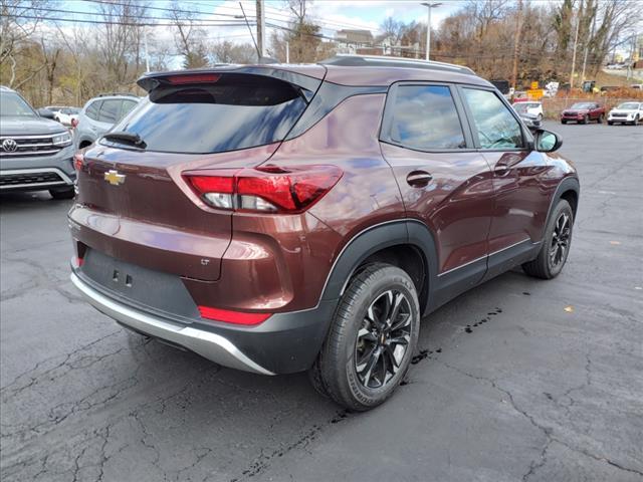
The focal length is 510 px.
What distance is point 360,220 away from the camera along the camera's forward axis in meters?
2.45

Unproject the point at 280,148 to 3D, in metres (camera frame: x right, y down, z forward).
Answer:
(-0.19, -0.43, 2.33)

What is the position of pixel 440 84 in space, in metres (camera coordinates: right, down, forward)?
(0.77, -1.01, 3.29)

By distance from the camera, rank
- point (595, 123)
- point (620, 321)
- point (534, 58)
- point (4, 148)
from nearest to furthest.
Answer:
1. point (620, 321)
2. point (4, 148)
3. point (595, 123)
4. point (534, 58)

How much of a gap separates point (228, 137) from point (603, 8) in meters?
81.7

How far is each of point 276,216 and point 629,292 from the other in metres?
3.77

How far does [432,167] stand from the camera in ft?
9.71

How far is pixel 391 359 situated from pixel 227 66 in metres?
1.82

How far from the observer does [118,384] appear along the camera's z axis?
121 inches

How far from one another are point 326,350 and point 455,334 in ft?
4.99

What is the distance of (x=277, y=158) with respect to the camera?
7.48 feet

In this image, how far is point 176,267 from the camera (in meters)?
2.35

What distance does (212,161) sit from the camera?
90.7 inches

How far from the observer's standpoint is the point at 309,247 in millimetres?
2264

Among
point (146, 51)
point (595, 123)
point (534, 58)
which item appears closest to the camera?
point (595, 123)

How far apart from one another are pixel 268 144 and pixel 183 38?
183ft

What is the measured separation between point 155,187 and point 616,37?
8685 centimetres

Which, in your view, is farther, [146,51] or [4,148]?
[146,51]

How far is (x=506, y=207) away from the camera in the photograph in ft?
12.2

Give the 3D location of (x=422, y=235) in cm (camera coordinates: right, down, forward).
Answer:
(57, -3, 288)

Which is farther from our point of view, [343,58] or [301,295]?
[343,58]

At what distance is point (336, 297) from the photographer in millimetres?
2412

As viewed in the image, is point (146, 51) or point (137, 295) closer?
point (137, 295)
